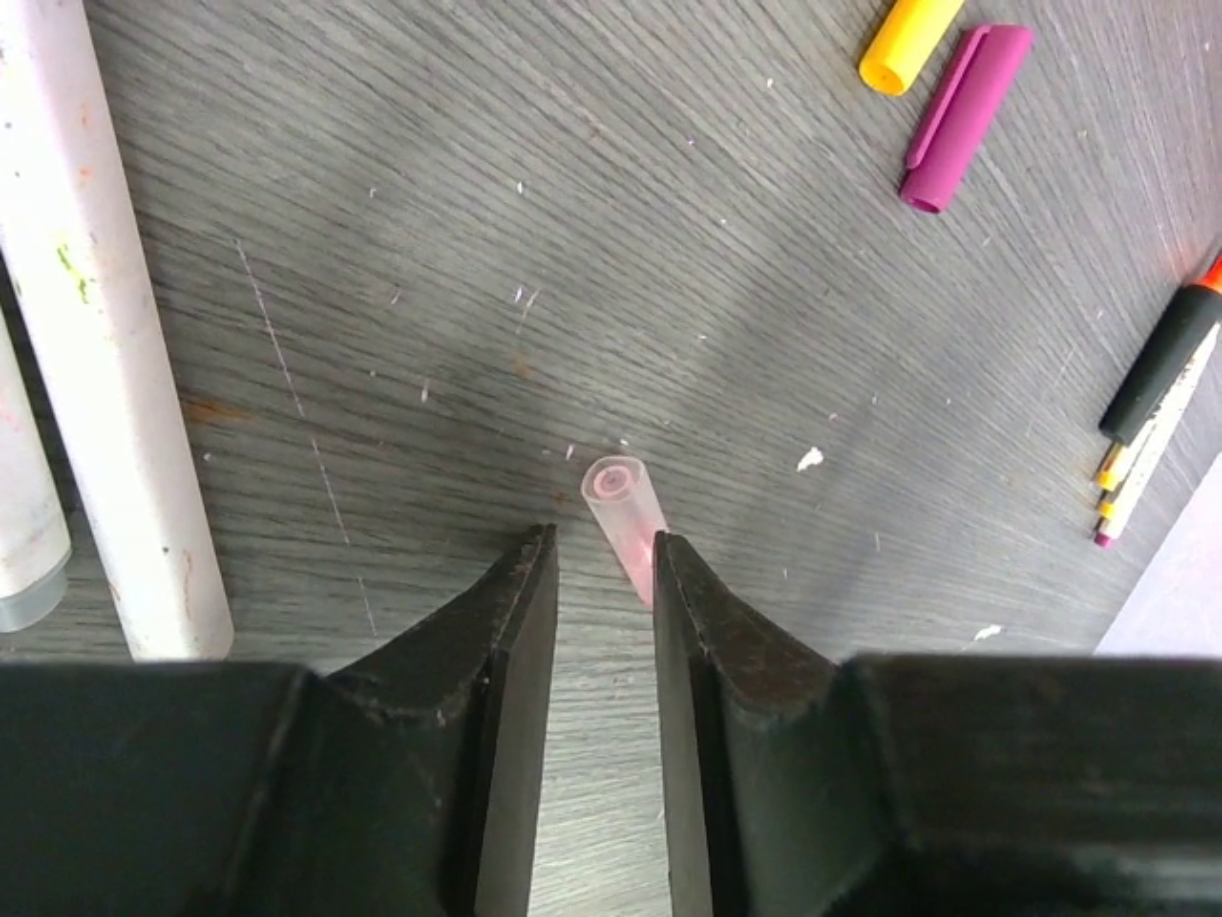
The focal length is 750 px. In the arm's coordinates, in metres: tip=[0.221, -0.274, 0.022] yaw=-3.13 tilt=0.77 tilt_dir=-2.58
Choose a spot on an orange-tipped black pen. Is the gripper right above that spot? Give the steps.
Orange-tipped black pen: pixel (1194, 310)
Spot straight below the gripper: (573, 527)
Error right in the image ≈ 0.325 m
Error up in the image ≈ -0.011 m, after correcting for the viewing angle (in raw pixels, the point is above the landing spot)
Image right, in the arm's axes = (cos(yaw), sin(yaw)) = (cos(-3.13), sin(-3.13)) = (-1.000, -0.012)
Image up, in the arm's axes = (-sin(yaw), cos(yaw)) = (0.012, -1.000)
Move = error right × image right + error up × image up = 0.325 × (-1.000, -0.012) + (-0.011) × (0.012, -1.000) = (-0.325, 0.007) m
Goal = tip + move = (0.221, -0.274) + (-0.325, 0.007) = (-0.104, -0.267) m
Distance to move = √((-0.325)² + 0.007²) = 0.325 m
Lined up (within 0.02 m)? 0.325 ≥ 0.02, so no
